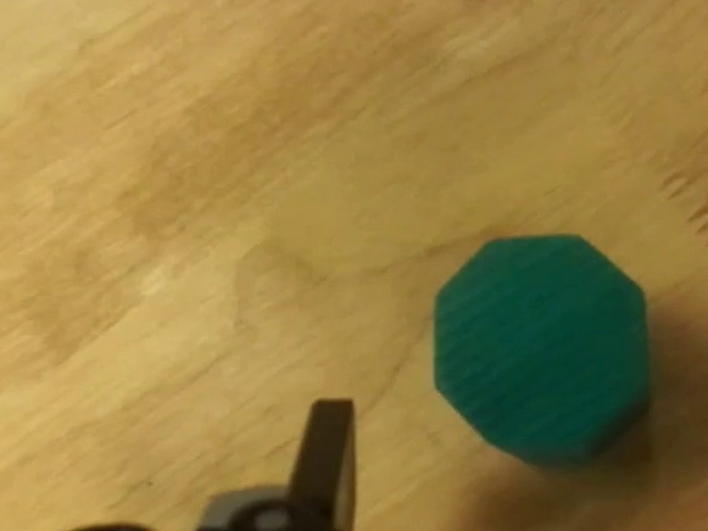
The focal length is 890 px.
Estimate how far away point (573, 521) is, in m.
0.18
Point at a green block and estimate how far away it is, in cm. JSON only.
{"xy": [542, 347], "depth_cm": 15.9}
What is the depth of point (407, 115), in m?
0.21
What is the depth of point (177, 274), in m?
0.22
